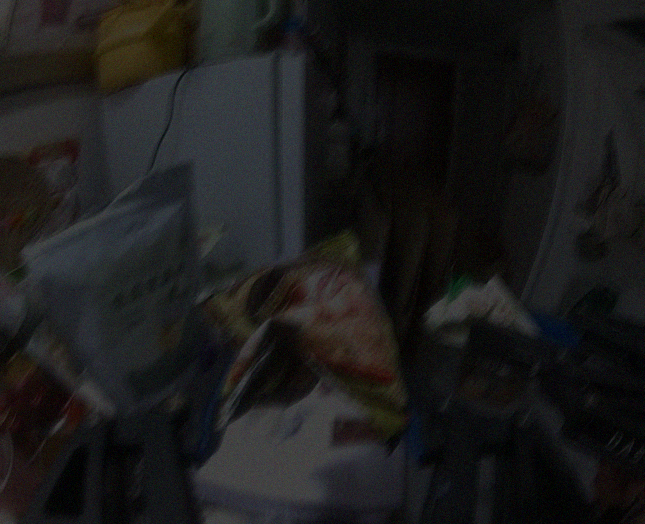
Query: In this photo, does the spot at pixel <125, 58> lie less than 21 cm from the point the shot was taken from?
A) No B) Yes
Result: A)
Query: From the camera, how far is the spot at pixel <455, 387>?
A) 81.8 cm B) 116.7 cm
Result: B)
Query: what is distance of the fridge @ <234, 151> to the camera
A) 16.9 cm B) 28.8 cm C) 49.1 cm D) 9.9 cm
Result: C)
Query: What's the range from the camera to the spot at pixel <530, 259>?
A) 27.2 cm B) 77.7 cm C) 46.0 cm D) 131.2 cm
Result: D)
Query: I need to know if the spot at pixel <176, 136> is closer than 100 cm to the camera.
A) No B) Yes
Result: B)
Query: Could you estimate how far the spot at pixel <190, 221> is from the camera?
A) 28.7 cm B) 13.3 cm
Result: A)
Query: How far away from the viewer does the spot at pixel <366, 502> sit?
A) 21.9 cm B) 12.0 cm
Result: A)
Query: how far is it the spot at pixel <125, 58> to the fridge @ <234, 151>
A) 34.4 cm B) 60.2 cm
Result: A)
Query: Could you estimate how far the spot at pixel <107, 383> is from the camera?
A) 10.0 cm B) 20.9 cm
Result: B)
